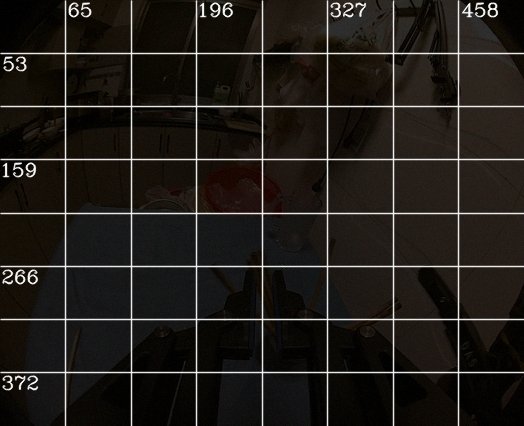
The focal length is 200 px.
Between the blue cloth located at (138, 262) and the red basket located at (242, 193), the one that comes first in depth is the blue cloth.
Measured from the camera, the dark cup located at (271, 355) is 0.24 metres away.
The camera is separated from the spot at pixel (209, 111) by 1.54 metres.
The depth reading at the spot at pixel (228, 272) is 0.42 metres.
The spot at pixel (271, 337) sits 0.24 metres from the camera.
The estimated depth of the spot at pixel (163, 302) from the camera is 0.32 metres.
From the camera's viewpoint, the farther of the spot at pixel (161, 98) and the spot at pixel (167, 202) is the spot at pixel (161, 98).
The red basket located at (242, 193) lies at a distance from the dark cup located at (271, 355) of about 0.61 metres.
